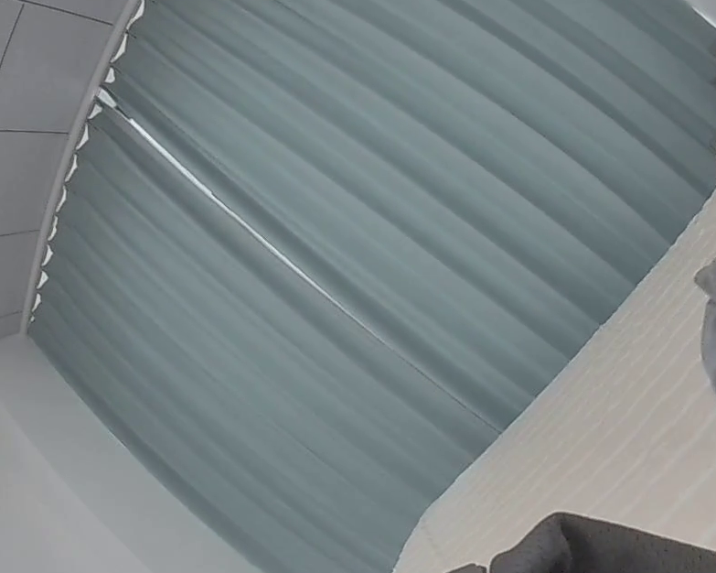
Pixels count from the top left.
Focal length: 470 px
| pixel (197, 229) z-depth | 2206 millimeters. |
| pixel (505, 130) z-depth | 1594 millimeters. |
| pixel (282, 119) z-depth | 1938 millimeters. |
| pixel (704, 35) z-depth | 1258 millimeters. |
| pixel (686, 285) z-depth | 845 millimeters. |
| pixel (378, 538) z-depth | 2117 millimeters. |
